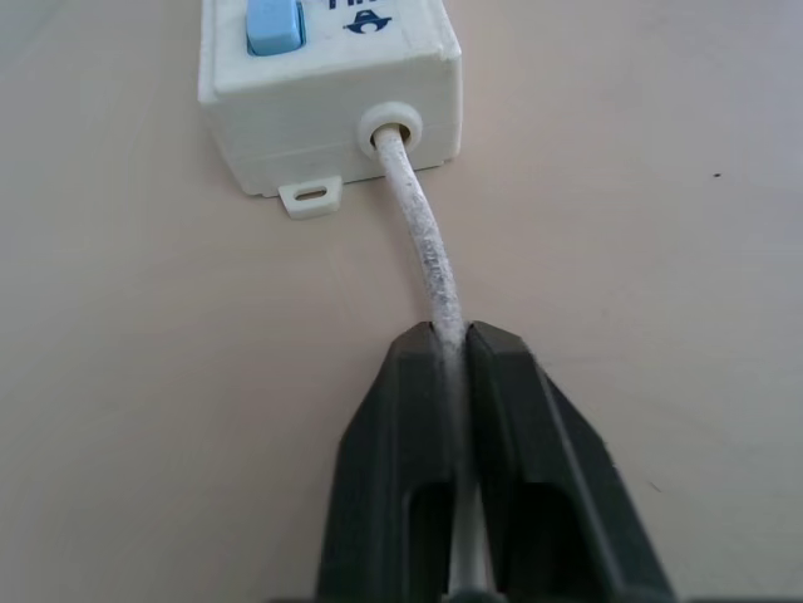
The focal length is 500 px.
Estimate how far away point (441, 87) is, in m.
0.107
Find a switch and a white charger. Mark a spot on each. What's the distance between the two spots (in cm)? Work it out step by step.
Switch: at (274, 21), depth ~ 10.4 cm
White charger: at (303, 78), depth ~ 10.2 cm
Difference across the image ~ 1.5 cm
Depth difference = 10.4 - 10.2 = 0.2 cm
Straight-line distance = sqrt(difference across the image**2 + depth difference**2) = sqrt(1.5**2 + 0.2**2) = 1.5 cm
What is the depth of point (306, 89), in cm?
10.4
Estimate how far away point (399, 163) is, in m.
0.111
